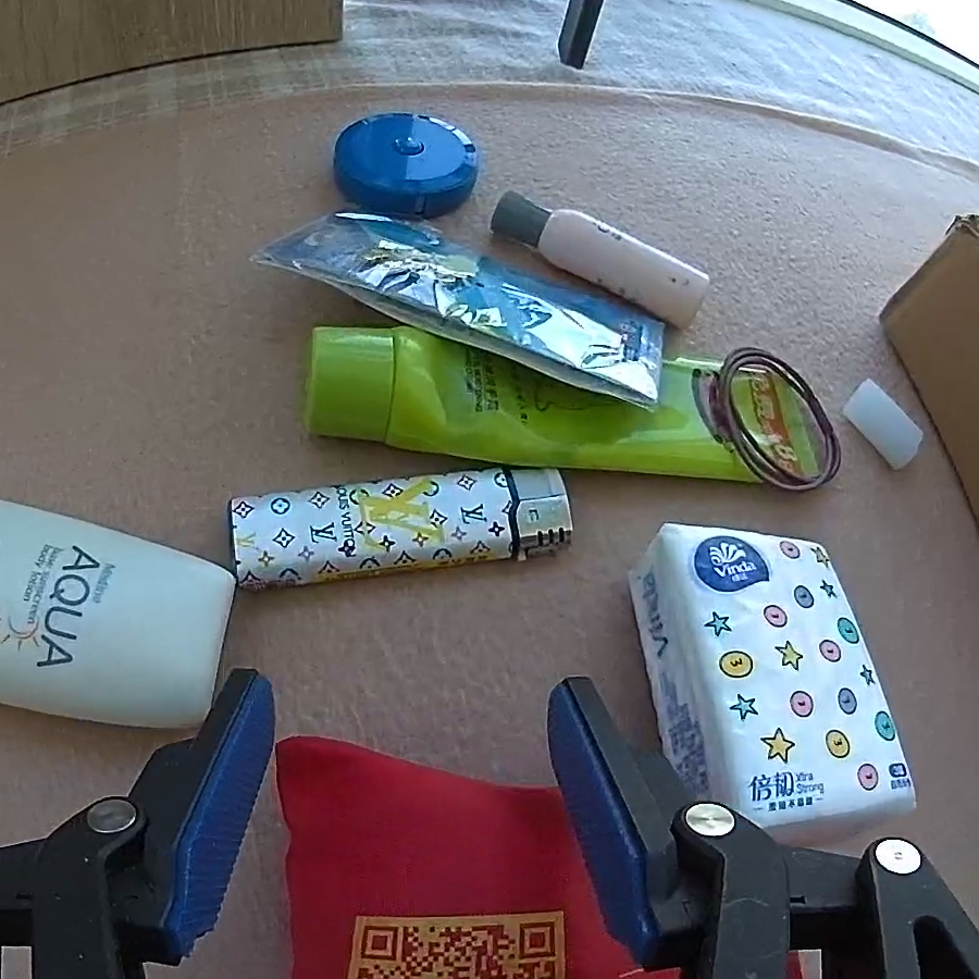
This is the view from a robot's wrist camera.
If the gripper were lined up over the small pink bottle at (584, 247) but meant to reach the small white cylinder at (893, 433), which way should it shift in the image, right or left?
right
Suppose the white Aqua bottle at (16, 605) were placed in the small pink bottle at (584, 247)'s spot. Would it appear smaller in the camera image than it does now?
yes
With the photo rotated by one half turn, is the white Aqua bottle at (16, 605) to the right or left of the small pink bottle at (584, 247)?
right
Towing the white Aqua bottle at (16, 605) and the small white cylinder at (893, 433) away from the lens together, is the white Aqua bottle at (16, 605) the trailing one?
yes
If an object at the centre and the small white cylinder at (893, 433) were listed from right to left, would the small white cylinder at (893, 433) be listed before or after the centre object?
before
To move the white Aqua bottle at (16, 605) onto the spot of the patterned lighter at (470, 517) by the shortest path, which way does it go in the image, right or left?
right
